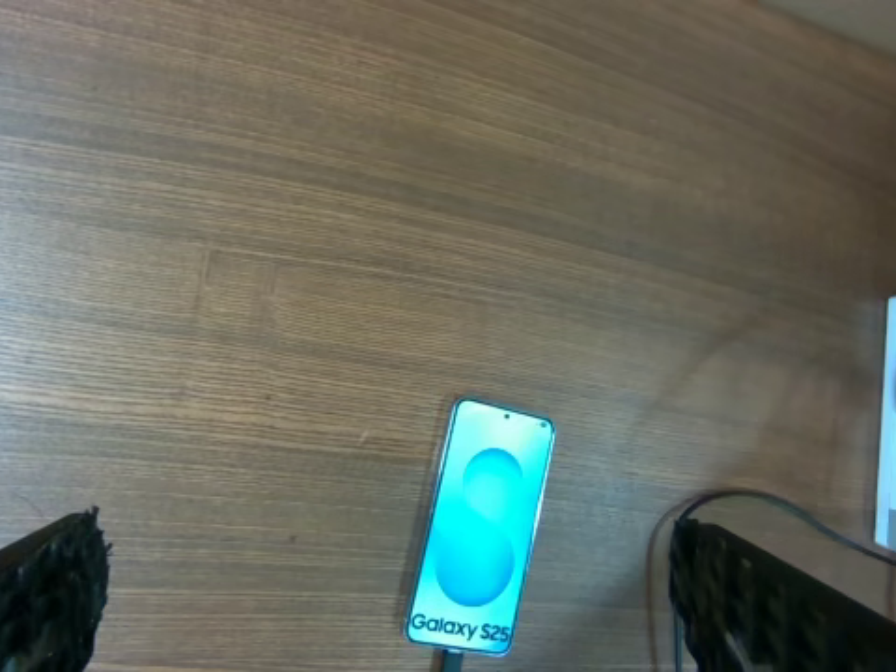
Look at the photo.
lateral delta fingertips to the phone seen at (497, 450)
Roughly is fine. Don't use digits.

Right: fifty-nine millimetres

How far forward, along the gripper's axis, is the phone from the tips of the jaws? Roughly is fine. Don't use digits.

Two hundred thirty-three millimetres

